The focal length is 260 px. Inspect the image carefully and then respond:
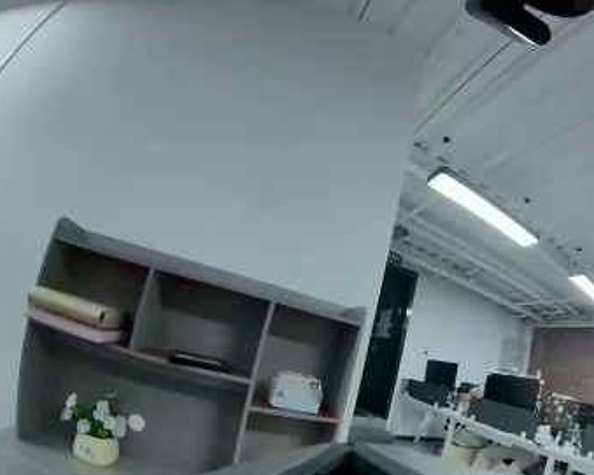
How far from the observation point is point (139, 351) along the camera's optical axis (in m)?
0.545

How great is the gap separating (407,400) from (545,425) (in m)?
1.837

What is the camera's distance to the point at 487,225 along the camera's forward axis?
7.866 ft

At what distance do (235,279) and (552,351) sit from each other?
548.1 cm

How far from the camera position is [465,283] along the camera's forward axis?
344.7 cm

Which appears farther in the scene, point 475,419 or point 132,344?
point 475,419

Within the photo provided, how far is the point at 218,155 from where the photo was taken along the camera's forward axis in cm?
85.3

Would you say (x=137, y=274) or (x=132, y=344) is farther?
(x=137, y=274)

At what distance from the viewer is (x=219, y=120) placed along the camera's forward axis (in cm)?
89.4

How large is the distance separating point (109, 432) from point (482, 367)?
4805 mm

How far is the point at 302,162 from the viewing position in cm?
90.3

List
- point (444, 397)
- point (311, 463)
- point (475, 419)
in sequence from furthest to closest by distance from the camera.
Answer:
point (444, 397) > point (475, 419) > point (311, 463)

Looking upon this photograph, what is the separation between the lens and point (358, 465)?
75mm

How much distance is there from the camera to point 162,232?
0.745 metres

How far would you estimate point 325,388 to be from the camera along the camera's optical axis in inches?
26.65

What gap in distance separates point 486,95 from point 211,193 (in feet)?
5.493

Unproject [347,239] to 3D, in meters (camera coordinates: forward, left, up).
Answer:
(0.852, -0.161, -0.002)

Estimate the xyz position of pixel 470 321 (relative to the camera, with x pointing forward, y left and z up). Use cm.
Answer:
(353.8, -280.1, -123.7)

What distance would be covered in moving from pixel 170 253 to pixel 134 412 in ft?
1.480

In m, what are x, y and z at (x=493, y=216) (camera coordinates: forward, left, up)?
(1.685, -1.424, 0.239)

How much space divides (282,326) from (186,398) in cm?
33.7

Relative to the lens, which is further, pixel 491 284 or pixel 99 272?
pixel 491 284

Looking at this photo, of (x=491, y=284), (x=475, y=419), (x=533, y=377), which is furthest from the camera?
(x=491, y=284)
